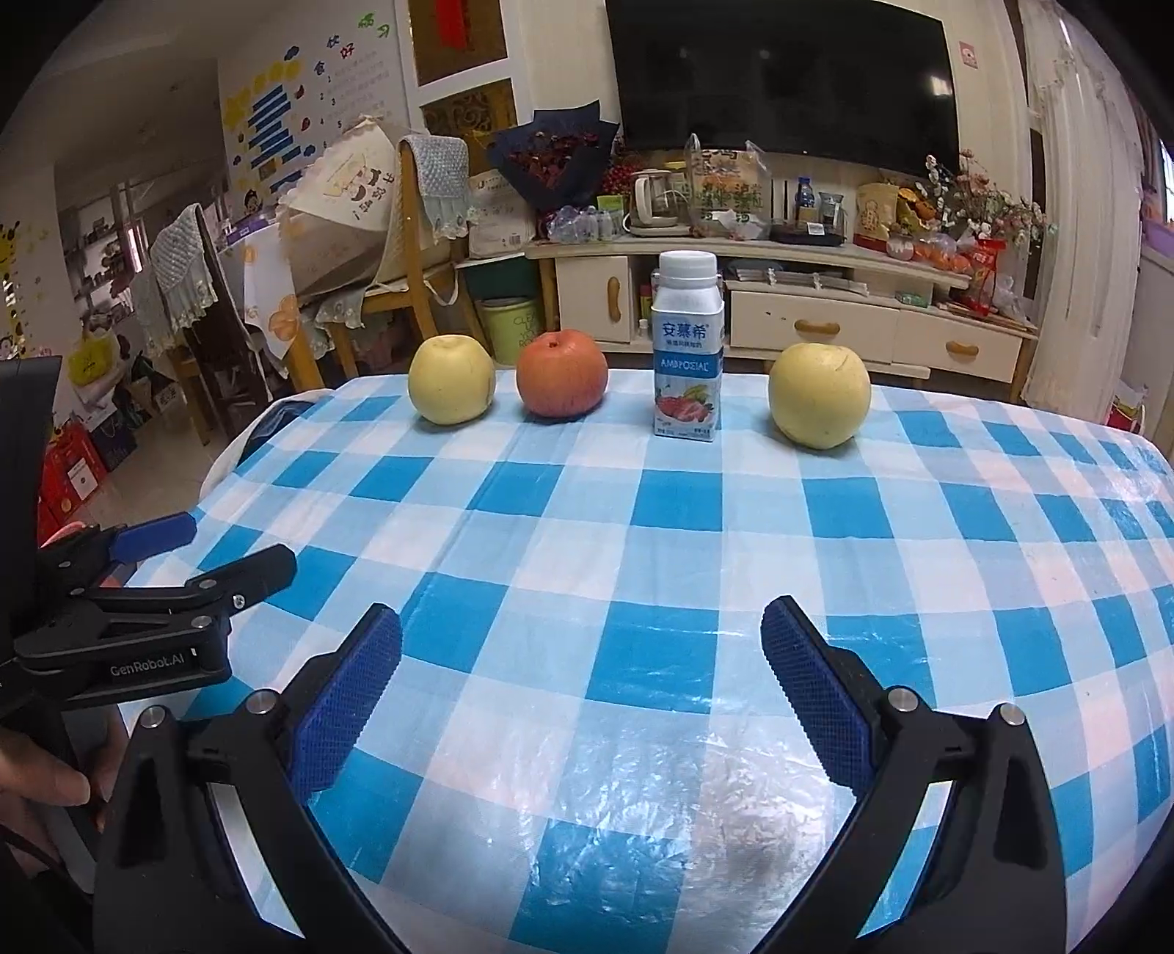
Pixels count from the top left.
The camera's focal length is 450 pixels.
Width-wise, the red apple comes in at 7.5 centimetres.
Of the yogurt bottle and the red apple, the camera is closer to the yogurt bottle.
